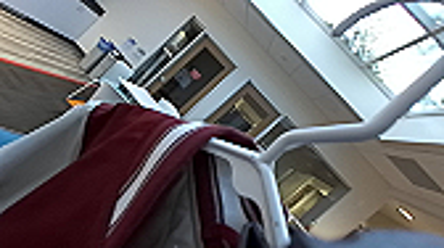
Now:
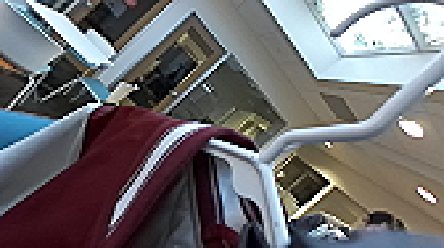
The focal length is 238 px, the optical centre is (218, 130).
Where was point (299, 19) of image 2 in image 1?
[354, 82]
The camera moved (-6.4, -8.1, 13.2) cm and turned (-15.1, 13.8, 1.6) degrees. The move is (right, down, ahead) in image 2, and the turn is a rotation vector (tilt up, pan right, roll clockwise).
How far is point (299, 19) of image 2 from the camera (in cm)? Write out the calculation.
In image 1: (354, 82)
Lens distortion: small
With the camera's turn undone = (354, 82) rotated by (15.1, -13.8, -1.6) degrees = (292, 17)
Shift in x = 292 - 299 = -7 px, too small to triangulate
Depth by eye ≈ 359.1 cm
